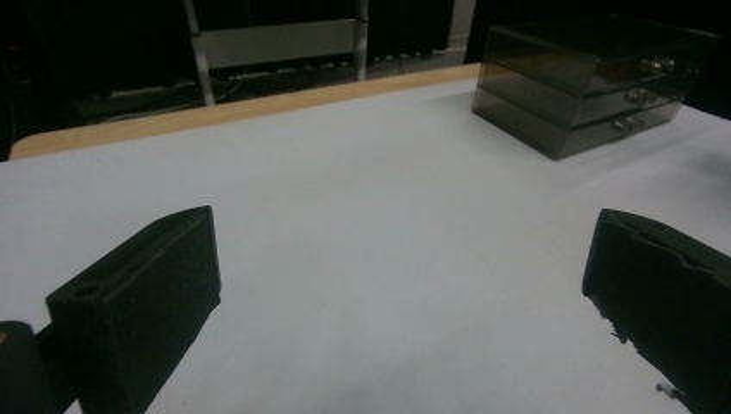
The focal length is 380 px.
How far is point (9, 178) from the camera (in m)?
0.325
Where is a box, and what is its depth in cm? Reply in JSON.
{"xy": [587, 78], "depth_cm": 34.0}
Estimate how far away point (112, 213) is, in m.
0.295
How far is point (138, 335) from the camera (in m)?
0.063
